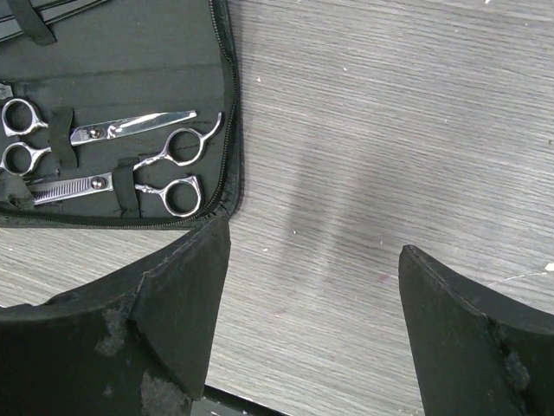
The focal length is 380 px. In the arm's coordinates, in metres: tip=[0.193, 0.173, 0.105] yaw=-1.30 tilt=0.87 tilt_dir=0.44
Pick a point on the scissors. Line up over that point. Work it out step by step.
Scissors: at (107, 130)
Spot straight below the gripper: (340, 231)
Gap right in the picture ≈ -0.164 m
Gap up in the picture ≈ 0.068 m
Picture right, in the arm's axes = (cos(yaw), sin(yaw)) = (cos(-1.30), sin(-1.30)) = (0.267, -0.964)
Picture up, in the arm's axes = (-sin(yaw), cos(yaw)) = (0.964, 0.267)
Move = gap right × picture right + gap up × picture up = -0.164 × (0.267, -0.964) + 0.068 × (0.964, 0.267) = (0.022, 0.176) m
New position = tip + move = (0.193, 0.173) + (0.022, 0.176) = (0.215, 0.349) m
Length of the move = √(0.022² + 0.176²) = 0.177 m
Lined up before moving (within 0.02 m)? 0.177 ≥ 0.02, so no
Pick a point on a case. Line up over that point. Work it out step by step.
Case: at (132, 60)
Spot straight below the gripper: (340, 231)
Gap right in the picture ≈ -0.142 m
Gap up in the picture ≈ 0.115 m
Picture right, in the arm's axes = (cos(yaw), sin(yaw)) = (cos(-1.30), sin(-1.30)) = (0.267, -0.964)
Picture up, in the arm's axes = (-sin(yaw), cos(yaw)) = (0.964, 0.267)
Move = gap right × picture right + gap up × picture up = -0.142 × (0.267, -0.964) + 0.115 × (0.964, 0.267) = (0.073, 0.168) m
New position = tip + move = (0.193, 0.173) + (0.073, 0.168) = (0.266, 0.341) m
Length of the move = √(0.073² + 0.168²) = 0.183 m
Lined up before moving (within 0.02 m)? 0.183 ≥ 0.02, so no
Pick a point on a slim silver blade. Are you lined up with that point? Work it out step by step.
Slim silver blade: at (61, 190)
Spot straight below the gripper: (340, 231)
Gap right in the picture ≈ -0.202 m
Gap up in the picture ≈ 0.026 m
Picture right, in the arm's axes = (cos(yaw), sin(yaw)) = (cos(-1.30), sin(-1.30)) = (0.267, -0.964)
Picture up, in the arm's axes = (-sin(yaw), cos(yaw)) = (0.964, 0.267)
Move = gap right × picture right + gap up × picture up = -0.202 × (0.267, -0.964) + 0.026 × (0.964, 0.267) = (-0.029, 0.202) m
New position = tip + move = (0.193, 0.173) + (-0.029, 0.202) = (0.164, 0.375) m
Length of the move = √((-0.029)² + 0.202²) = 0.204 m
Lined up (within 0.02 m)? 0.204 ≥ 0.02, so no
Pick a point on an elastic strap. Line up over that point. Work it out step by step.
Elastic strap: at (28, 19)
Spot straight below the gripper: (340, 231)
Gap right in the picture ≈ -0.200 m
Gap up in the picture ≈ 0.135 m
Picture right, in the arm's axes = (cos(yaw), sin(yaw)) = (cos(-1.30), sin(-1.30)) = (0.267, -0.964)
Picture up, in the arm's axes = (-sin(yaw), cos(yaw)) = (0.964, 0.267)
Move = gap right × picture right + gap up × picture up = -0.200 × (0.267, -0.964) + 0.135 × (0.964, 0.267) = (0.077, 0.229) m
New position = tip + move = (0.193, 0.173) + (0.077, 0.229) = (0.270, 0.402) m
Length of the move = √(0.077² + 0.229²) = 0.242 m
Lined up before moving (within 0.02 m)? 0.242 ≥ 0.02, so no
